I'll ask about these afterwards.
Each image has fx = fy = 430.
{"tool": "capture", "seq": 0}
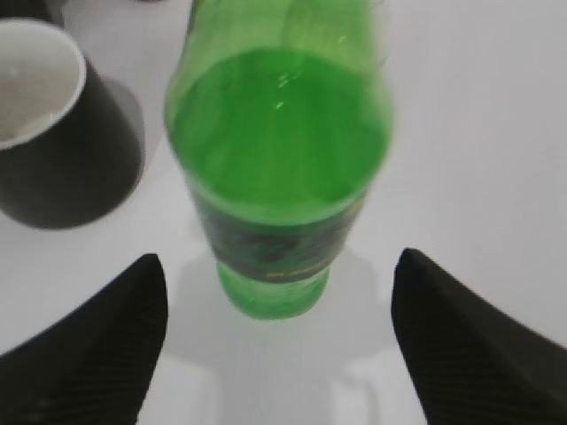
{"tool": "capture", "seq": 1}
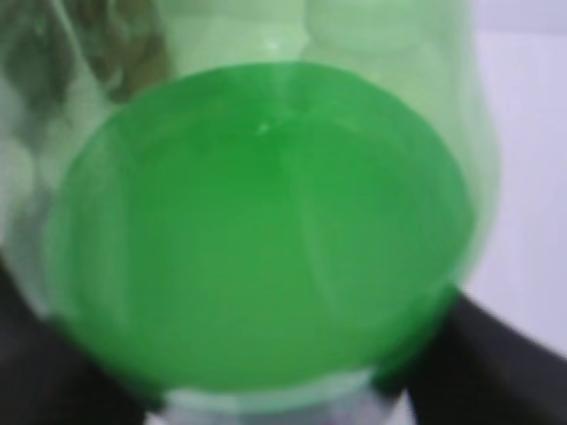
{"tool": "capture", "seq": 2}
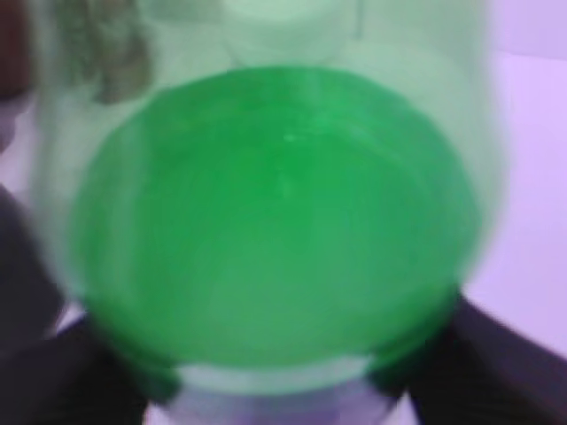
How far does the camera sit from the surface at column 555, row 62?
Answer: 315 mm.
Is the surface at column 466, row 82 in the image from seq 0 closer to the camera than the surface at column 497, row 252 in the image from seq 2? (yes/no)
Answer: No.
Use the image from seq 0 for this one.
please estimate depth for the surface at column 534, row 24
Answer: 331 mm.
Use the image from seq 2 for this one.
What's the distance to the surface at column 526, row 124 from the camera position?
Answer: 277 mm.
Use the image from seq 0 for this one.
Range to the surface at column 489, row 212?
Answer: 265 mm.
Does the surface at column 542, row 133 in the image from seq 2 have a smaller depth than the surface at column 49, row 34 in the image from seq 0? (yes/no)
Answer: No.
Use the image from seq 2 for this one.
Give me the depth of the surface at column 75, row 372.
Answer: 67 mm.
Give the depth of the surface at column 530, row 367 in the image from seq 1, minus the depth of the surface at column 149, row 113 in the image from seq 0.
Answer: -214 mm.
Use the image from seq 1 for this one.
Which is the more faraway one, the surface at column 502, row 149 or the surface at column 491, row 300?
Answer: The surface at column 502, row 149.
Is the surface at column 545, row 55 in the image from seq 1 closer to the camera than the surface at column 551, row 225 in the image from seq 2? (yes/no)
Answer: No.
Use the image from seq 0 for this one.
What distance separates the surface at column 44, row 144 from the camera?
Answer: 192 mm.
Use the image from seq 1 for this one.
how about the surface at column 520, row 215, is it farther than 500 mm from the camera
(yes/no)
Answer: No.
